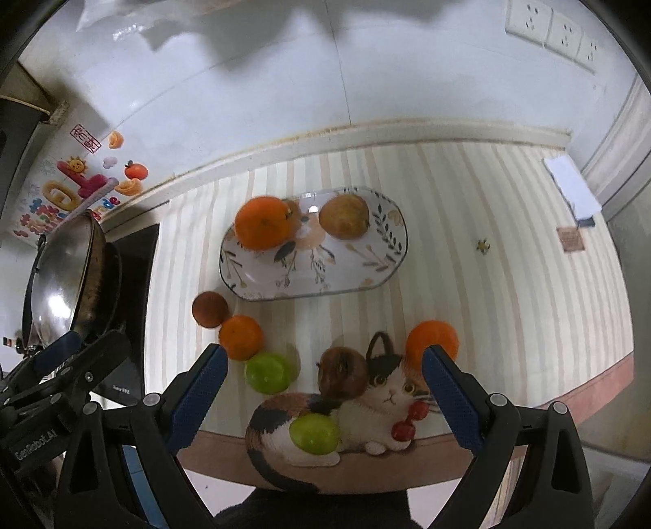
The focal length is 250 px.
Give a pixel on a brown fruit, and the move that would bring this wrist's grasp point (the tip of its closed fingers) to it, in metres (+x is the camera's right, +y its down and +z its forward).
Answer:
(341, 372), offset (0.019, 0.067, 0.126)

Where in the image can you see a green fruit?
(268, 372)

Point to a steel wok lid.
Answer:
(61, 277)

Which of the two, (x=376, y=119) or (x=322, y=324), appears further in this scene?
(x=376, y=119)

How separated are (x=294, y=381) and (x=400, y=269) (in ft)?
0.693

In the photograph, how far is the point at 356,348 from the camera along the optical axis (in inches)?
12.47

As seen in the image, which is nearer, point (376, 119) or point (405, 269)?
point (405, 269)

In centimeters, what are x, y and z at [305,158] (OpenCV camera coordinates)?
(-3.4, -22.2, 43.5)

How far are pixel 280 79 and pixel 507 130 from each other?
439mm

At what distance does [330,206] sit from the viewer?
1.032 ft

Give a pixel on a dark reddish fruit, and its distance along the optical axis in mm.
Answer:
(209, 309), 328 mm

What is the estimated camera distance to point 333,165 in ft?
1.370

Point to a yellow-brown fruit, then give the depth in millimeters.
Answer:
[344, 215], 310 millimeters

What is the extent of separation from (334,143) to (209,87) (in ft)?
0.790

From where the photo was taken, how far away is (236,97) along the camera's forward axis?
0.302m

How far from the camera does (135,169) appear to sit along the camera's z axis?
0.387 m

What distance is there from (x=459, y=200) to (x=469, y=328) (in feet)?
0.665

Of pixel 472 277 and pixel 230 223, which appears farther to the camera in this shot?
pixel 230 223

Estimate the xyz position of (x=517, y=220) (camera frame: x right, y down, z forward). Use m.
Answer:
(0.322, -0.093, 0.318)

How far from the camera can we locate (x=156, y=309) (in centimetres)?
40.3

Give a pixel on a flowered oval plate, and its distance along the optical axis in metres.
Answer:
(349, 268), 0.344 metres

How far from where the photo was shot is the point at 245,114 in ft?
1.108

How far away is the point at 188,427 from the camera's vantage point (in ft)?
0.222
